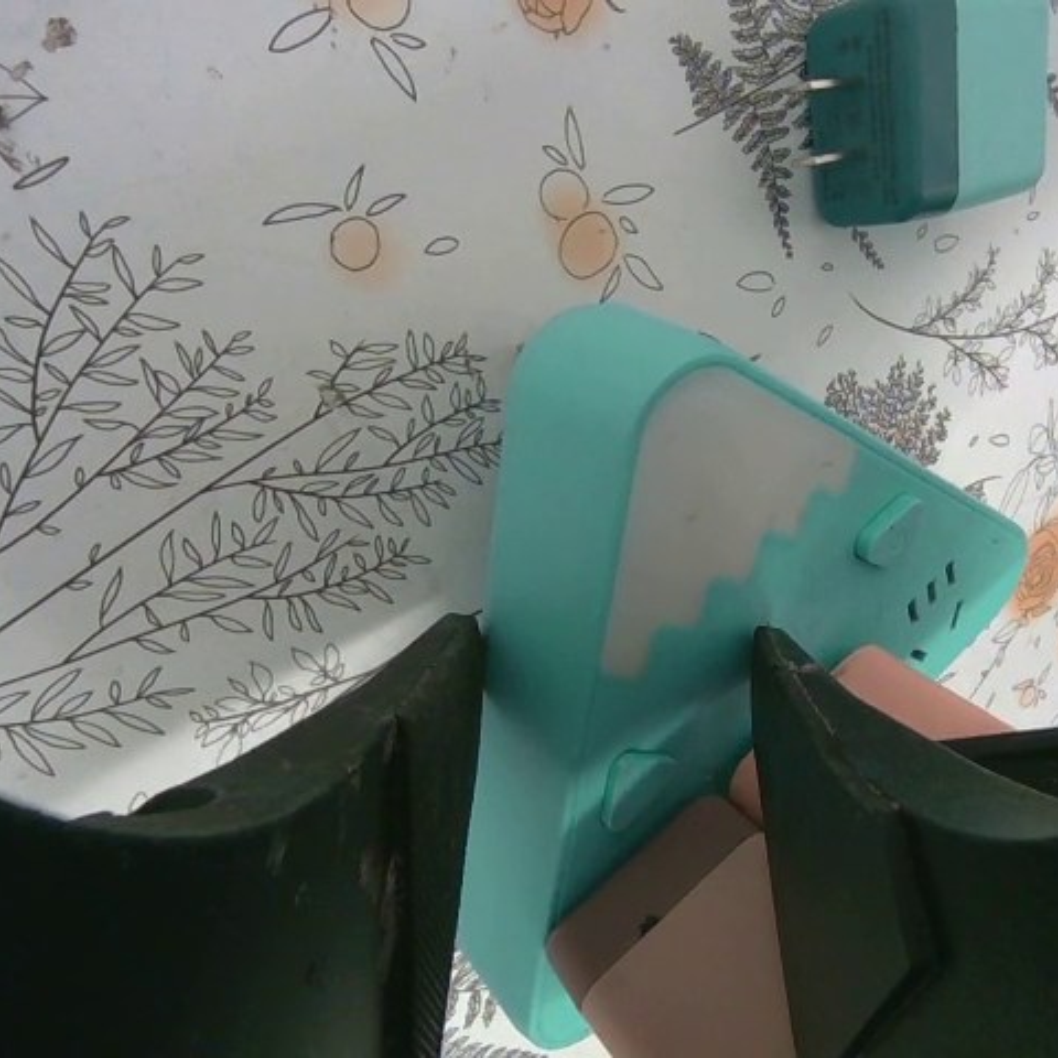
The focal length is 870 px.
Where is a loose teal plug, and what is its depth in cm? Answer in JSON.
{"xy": [924, 102], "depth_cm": 15.9}
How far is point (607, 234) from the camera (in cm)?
16.1
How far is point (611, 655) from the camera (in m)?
0.126
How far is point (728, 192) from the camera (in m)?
0.173
